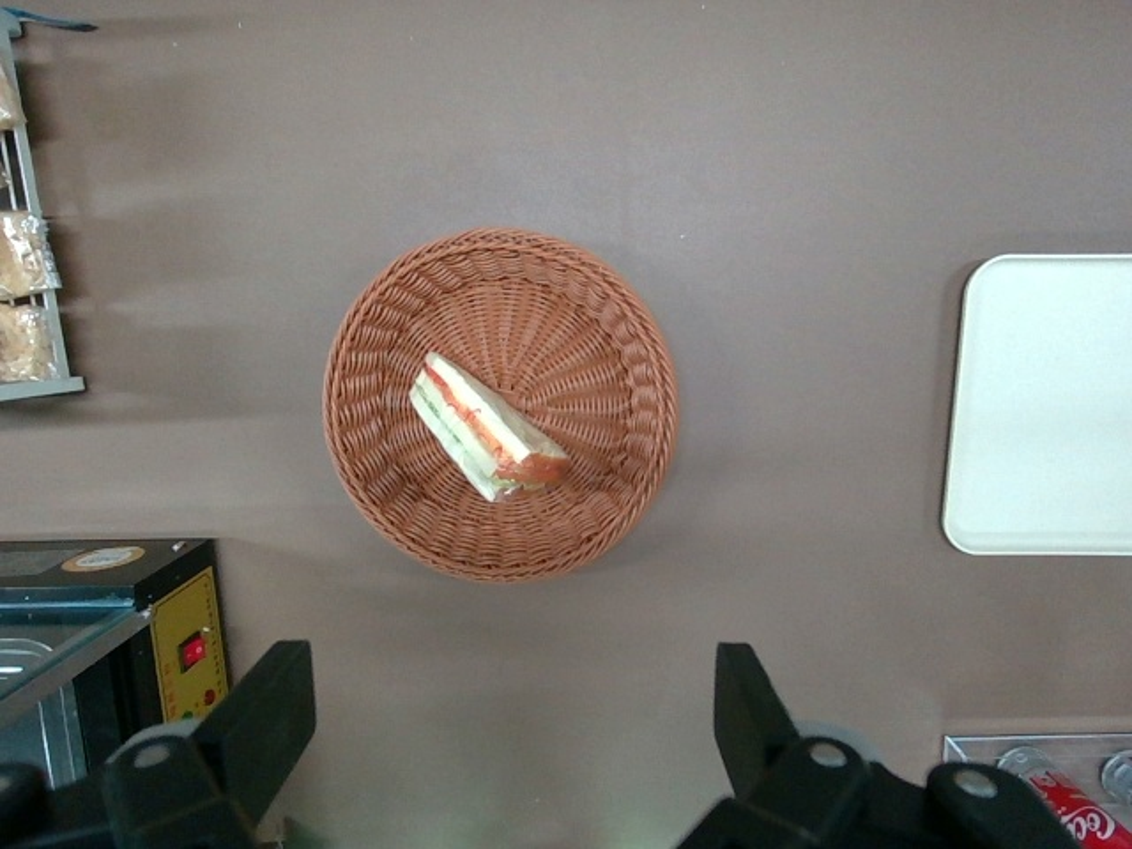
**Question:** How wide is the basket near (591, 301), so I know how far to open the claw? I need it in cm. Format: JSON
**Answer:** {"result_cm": 29.0}

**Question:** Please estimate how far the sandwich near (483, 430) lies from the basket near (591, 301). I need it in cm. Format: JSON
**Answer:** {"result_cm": 14.5}

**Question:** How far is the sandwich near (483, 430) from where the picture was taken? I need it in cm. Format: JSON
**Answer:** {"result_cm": 52.2}

